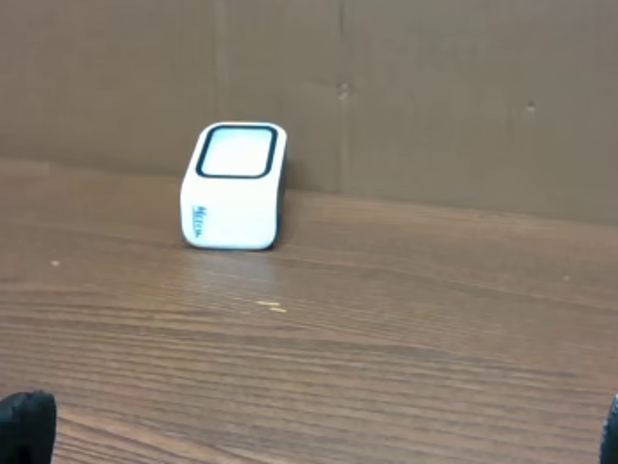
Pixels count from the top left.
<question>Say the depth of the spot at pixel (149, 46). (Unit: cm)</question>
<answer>66.6 cm</answer>
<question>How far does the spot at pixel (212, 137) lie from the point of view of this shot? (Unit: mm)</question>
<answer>578 mm</answer>
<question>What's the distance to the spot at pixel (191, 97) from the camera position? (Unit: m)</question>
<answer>0.677 m</answer>
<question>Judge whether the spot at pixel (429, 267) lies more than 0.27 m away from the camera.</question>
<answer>yep</answer>
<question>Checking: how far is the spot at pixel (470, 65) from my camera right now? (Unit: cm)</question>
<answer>56.4 cm</answer>
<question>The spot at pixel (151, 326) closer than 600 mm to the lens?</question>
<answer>yep</answer>
